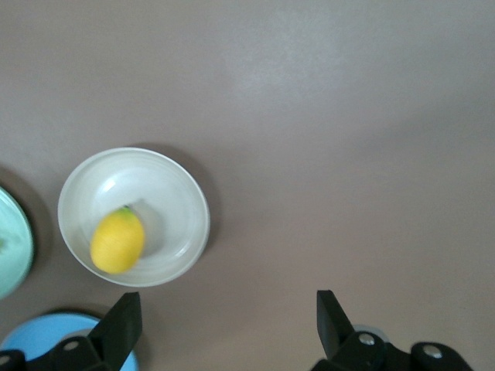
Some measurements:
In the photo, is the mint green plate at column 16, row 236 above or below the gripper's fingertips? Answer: Above.
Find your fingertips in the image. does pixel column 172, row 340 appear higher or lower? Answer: Lower.
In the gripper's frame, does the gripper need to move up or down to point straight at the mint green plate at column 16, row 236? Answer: Down.
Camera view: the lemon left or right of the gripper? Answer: Left.
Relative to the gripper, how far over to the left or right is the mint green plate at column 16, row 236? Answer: 30.6 cm left.
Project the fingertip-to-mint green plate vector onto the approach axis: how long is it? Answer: 24.2 cm.
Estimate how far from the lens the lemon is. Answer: 35.4 cm.
